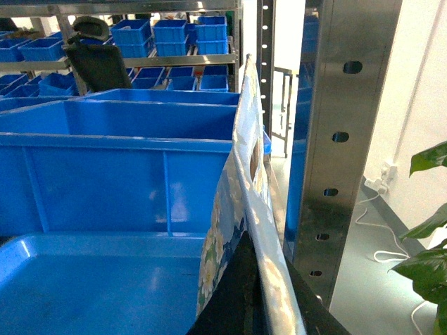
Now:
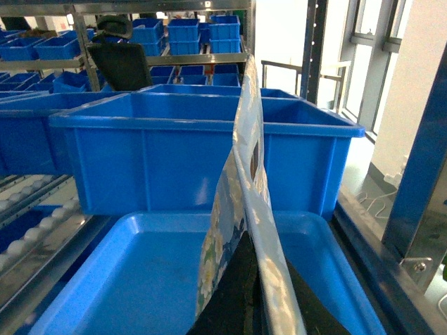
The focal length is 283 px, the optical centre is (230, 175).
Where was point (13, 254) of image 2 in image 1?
out of view
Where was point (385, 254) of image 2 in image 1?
hidden
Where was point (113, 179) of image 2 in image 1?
out of view
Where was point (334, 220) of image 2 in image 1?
hidden
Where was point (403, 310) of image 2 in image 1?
out of view
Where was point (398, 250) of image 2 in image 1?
hidden
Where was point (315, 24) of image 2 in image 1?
[267, 27]
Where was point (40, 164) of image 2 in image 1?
out of view
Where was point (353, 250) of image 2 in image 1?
hidden
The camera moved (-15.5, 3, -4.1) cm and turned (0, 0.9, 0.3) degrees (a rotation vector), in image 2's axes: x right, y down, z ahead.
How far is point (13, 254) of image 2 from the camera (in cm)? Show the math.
In image 1: out of view, so can't triangulate
Depth by eye ≈ 43.2 cm
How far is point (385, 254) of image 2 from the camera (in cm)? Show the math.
In image 1: hidden, so can't triangulate
Depth by eye ≈ 38.6 cm
